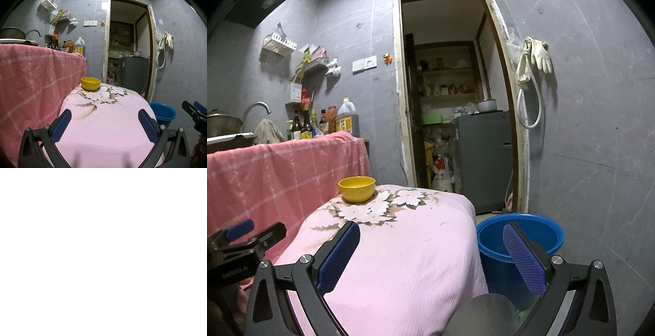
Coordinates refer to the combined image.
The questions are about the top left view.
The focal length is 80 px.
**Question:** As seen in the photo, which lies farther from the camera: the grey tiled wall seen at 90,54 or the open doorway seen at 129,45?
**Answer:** The open doorway.

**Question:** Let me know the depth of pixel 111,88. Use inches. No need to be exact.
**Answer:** 22 in.

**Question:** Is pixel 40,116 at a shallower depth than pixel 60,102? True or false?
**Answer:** True.

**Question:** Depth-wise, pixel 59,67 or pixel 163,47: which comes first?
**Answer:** Pixel 59,67.

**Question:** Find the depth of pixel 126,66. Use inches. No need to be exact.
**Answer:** 50 in.

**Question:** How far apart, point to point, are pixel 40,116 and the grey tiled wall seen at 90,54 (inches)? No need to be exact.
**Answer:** 33 in.

